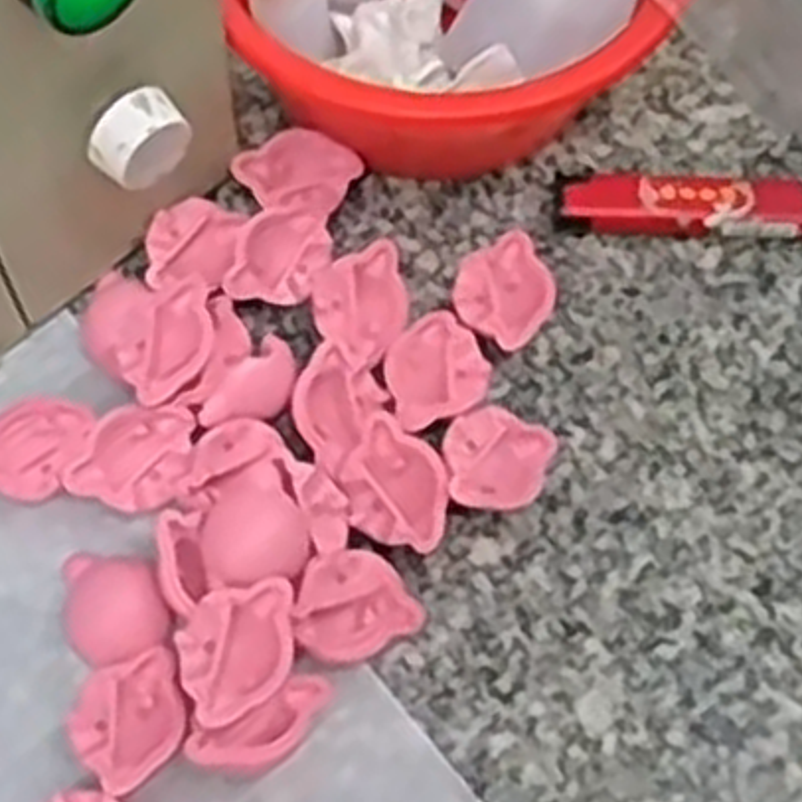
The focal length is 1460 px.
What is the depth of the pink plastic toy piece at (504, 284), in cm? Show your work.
Edges: (471, 253), (528, 344)
True span: about 3.1 cm
Span in the image = sqrt((528 - 471)^2 + (344 - 253)^2) = 107 px
Depth = focal length * true span / span in the image = 1460 * 3.1 / 107 = 42.3 cm
